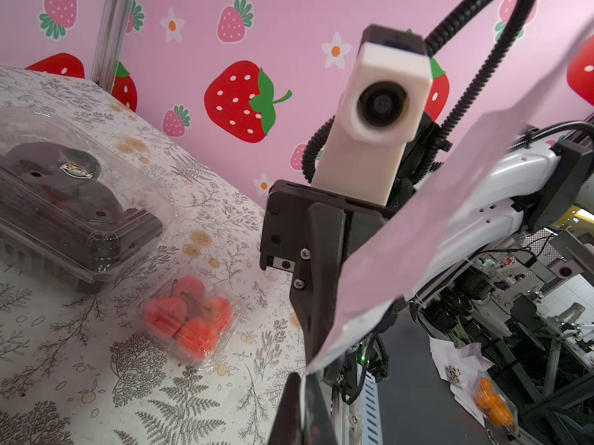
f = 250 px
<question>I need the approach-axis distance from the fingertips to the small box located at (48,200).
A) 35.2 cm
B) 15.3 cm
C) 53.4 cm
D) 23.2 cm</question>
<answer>B)</answer>
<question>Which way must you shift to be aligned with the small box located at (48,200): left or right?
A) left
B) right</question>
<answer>A)</answer>
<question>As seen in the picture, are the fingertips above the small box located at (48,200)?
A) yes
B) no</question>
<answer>B)</answer>
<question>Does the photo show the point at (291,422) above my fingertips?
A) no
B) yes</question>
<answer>A)</answer>
